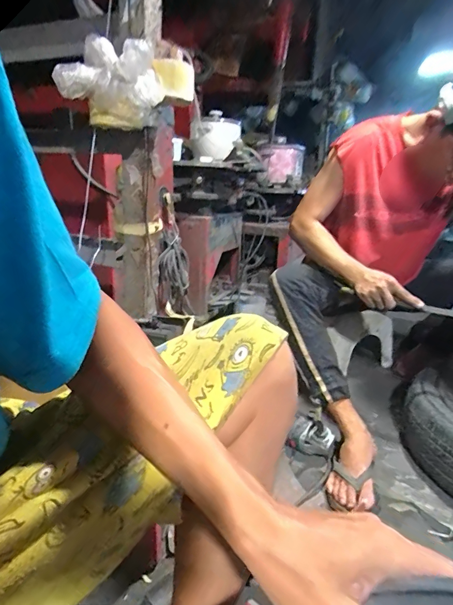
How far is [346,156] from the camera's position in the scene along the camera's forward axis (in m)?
0.99

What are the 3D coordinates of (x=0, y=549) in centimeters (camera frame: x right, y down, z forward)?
(-15.4, 16.8, 24.8)

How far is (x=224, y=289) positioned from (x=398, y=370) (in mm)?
868

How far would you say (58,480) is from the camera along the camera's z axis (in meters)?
0.28

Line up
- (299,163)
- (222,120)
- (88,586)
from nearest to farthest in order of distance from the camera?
(88,586) < (222,120) < (299,163)

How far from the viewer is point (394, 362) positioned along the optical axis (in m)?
1.30

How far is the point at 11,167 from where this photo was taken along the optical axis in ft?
0.68

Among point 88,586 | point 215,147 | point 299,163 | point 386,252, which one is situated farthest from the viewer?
point 299,163

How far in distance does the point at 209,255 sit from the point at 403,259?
704mm

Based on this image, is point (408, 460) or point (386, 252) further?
point (386, 252)

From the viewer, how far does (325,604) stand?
0.688ft

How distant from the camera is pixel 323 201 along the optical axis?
1.01 metres

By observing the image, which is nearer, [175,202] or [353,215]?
[353,215]

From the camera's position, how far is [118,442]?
0.32 meters

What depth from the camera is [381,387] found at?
1284 millimetres

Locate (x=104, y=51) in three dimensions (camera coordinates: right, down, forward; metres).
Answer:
(-0.186, -0.384, 0.559)

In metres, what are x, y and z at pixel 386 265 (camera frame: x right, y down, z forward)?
(0.536, -0.122, 1.223)

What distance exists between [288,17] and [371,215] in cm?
139.1

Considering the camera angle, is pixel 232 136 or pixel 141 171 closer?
pixel 141 171

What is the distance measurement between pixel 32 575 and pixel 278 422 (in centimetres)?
22.9

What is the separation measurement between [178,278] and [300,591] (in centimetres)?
108.8

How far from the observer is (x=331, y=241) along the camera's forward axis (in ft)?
3.39

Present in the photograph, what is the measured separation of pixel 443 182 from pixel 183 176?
35.04 inches
